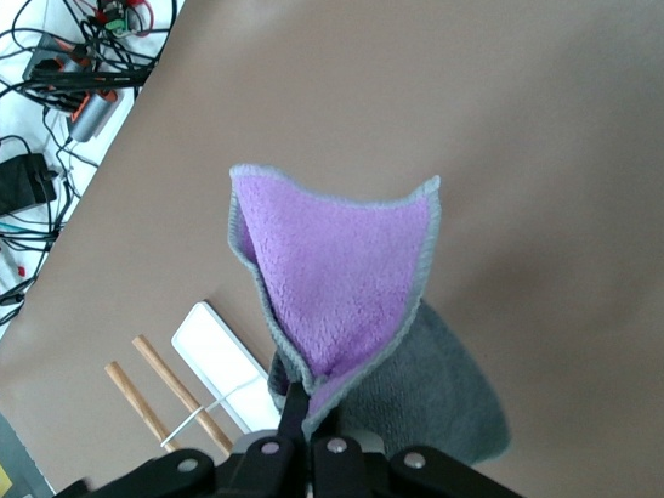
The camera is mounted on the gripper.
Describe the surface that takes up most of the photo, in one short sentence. It is a plain, smooth brown surface.
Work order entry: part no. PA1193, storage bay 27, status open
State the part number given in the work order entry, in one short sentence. The part number is PA1193.
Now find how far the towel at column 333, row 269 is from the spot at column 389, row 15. roughly 37.3 centimetres
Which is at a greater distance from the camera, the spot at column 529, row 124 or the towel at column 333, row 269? The spot at column 529, row 124 is farther.
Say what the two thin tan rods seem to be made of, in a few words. Light-coloured wood
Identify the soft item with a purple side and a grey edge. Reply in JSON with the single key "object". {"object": "cloth"}
